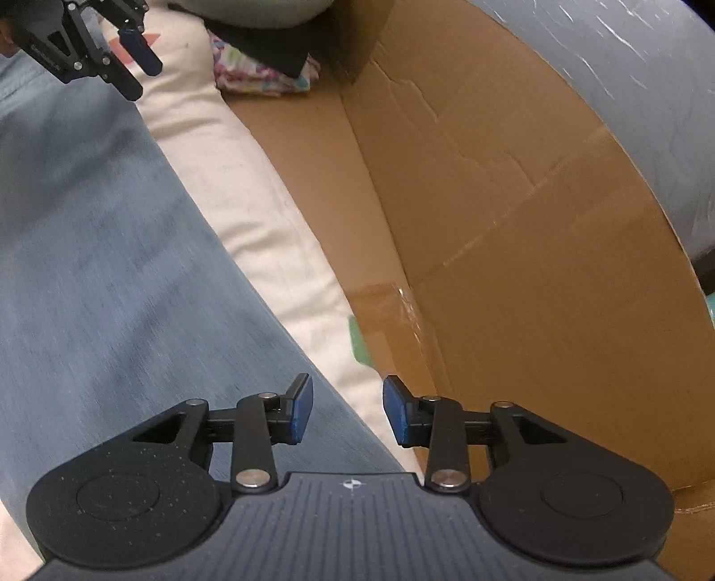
State how much farther from the camera the point at (518, 176) is than the point at (605, 434).

Approximately 5.8 cm.

Tell me how far into the scene the point at (605, 128) sits, measured from the camera.

Approximately 12.6 cm.

More than 10 cm between the camera and the point at (309, 231)?

Yes.

distance from the point at (309, 231) to the point at (605, 128)?

Approximately 23.2 cm.

What's the distance from my viewpoint to the point at (285, 111)?

Approximately 35.3 cm.

Which is nearer to us in this shot, the point at (425, 382) or the point at (385, 457)?

The point at (385, 457).

I need the actual distance from the point at (425, 382) to the point at (518, 176), not the on-screen one.

Approximately 17.8 cm.

